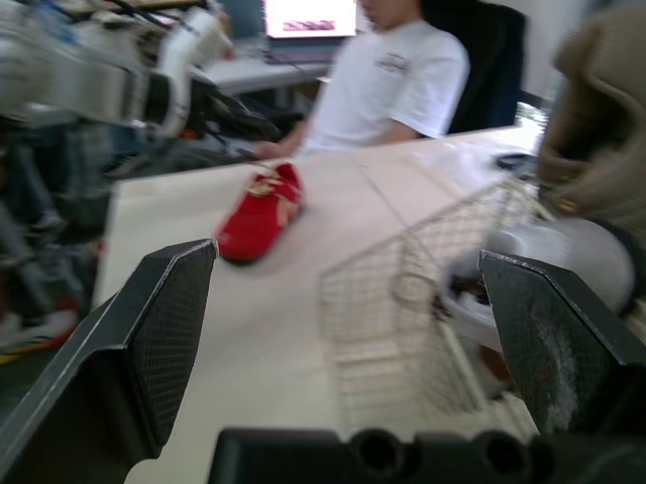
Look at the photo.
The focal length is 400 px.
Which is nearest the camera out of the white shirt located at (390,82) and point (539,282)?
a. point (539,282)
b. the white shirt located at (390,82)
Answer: a. point (539,282)
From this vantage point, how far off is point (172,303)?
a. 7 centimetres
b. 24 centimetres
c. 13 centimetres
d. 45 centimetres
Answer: a. 7 centimetres
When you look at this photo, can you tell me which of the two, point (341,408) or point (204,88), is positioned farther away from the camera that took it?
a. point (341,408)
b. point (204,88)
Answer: b. point (204,88)
